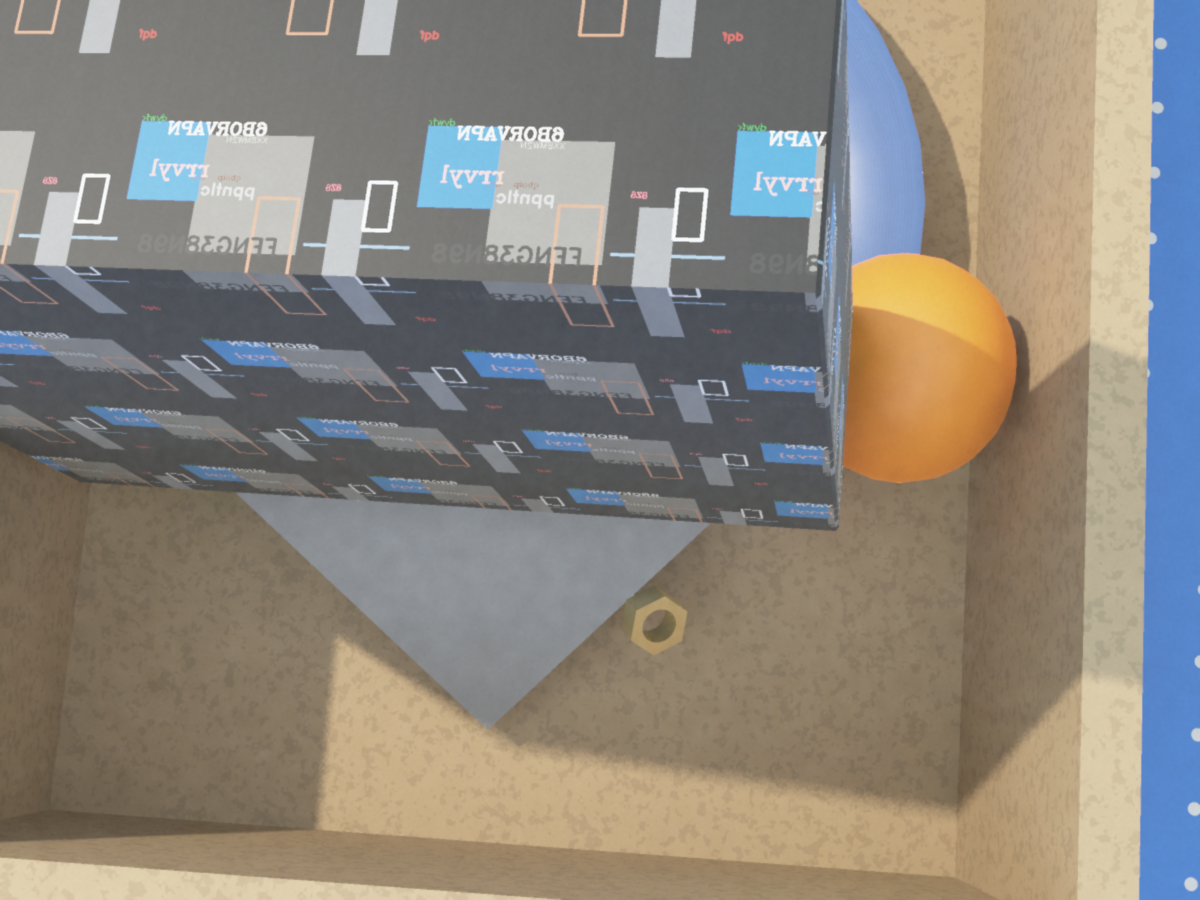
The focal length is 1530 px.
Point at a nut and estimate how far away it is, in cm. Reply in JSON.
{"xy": [662, 631], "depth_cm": 44.6}
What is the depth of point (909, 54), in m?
0.50
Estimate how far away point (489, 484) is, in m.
0.38
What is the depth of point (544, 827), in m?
0.46
